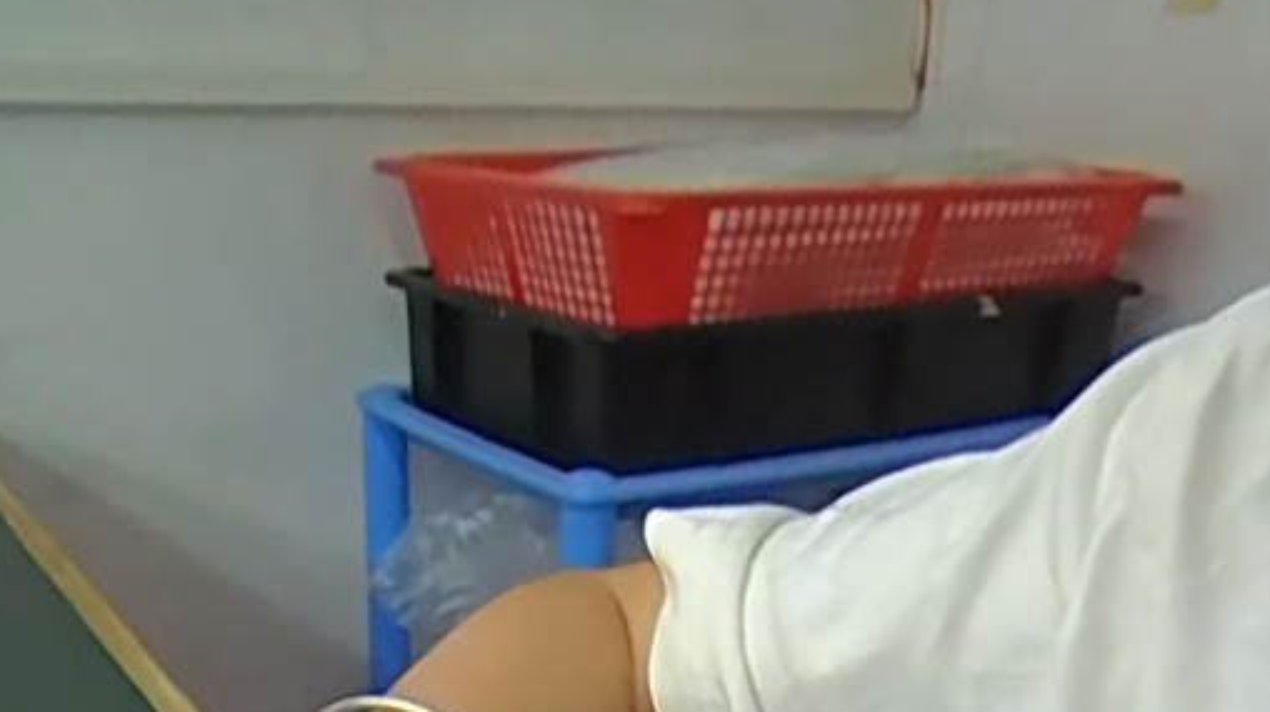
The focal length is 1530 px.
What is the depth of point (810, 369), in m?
0.886
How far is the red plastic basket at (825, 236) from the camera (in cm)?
91.3
